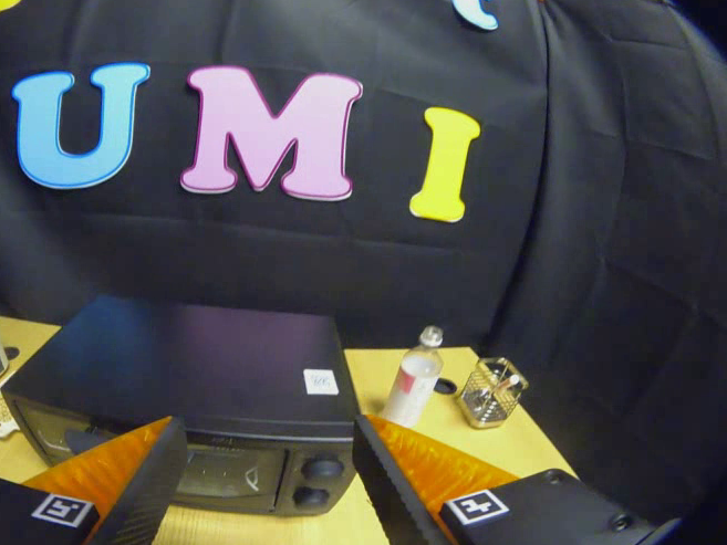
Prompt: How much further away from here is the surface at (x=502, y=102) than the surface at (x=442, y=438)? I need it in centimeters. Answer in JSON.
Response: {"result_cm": 37.9}

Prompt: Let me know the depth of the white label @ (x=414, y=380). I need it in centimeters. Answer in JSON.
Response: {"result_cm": 48.9}

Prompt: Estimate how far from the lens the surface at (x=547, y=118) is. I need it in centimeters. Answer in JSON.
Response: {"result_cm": 93.0}

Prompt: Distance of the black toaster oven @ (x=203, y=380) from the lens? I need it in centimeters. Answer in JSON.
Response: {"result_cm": 27.9}

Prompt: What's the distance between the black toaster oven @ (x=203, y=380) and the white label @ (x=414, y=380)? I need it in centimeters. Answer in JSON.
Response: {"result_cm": 30.5}

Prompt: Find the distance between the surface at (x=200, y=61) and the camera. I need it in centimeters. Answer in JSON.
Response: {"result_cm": 59.6}

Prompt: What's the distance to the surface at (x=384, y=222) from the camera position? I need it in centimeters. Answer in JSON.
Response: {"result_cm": 88.4}

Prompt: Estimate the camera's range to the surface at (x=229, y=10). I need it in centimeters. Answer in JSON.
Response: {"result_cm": 56.3}

